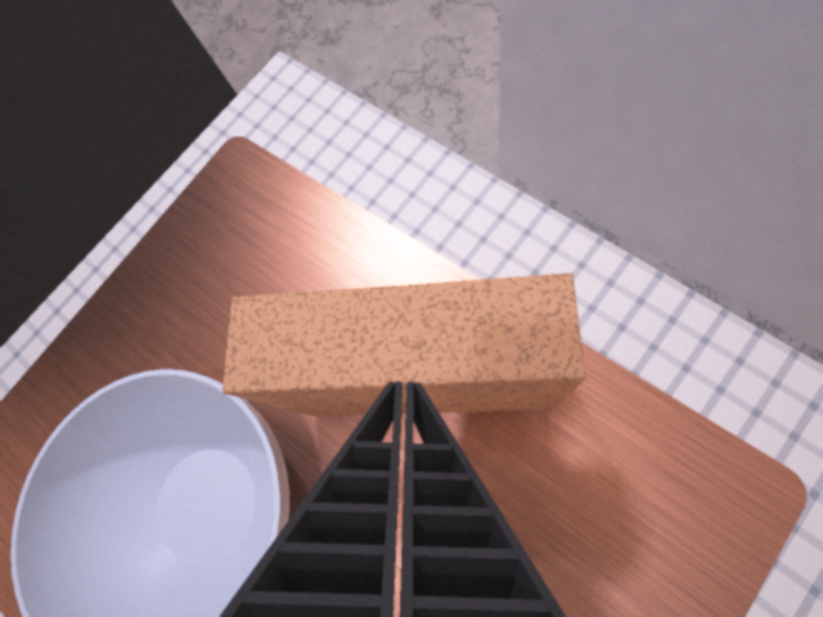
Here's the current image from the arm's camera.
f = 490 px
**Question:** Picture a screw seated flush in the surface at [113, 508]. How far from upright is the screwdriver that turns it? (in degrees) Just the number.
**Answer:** 42

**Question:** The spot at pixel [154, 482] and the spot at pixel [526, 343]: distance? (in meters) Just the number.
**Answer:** 0.28

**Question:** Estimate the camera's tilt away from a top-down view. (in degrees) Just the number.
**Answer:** 20

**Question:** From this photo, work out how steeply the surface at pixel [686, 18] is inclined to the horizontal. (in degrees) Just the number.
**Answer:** 90

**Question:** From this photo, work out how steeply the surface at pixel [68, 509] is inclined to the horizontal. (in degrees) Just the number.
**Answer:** 63

